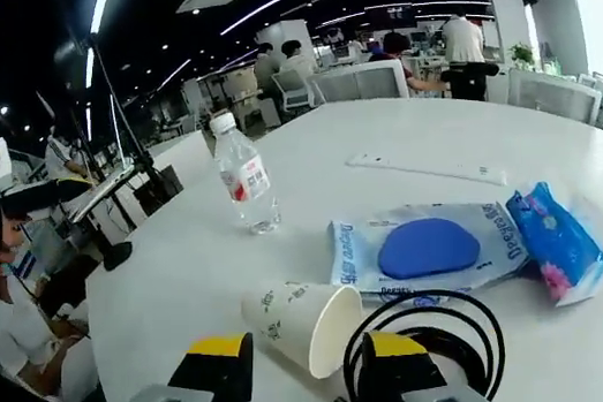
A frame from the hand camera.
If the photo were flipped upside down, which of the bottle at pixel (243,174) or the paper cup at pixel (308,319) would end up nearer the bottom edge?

the bottle

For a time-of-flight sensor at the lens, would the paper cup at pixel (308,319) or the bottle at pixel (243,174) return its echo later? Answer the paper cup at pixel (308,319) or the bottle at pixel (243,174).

the bottle

